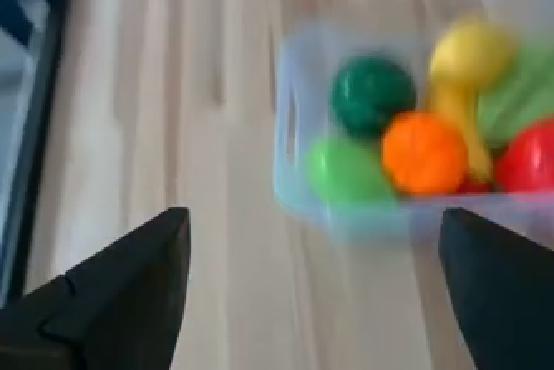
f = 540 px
Query: The gripper should back off from the orange toy; which way should it move sideways?
Result: Left.
Query: Someone wants to drag the orange toy to the red toy fruit seen at <548, 163>. Do they drag it right or left in the picture?
Result: Right.
Query: Can you say whether moving the gripper left would take it away from the yellow toy lemon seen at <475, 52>? True or false?
Result: True.
Query: which way does the red toy fruit seen at <548, 163> move in the image to get to the yellow toy lemon, up or down?
Result: Up.
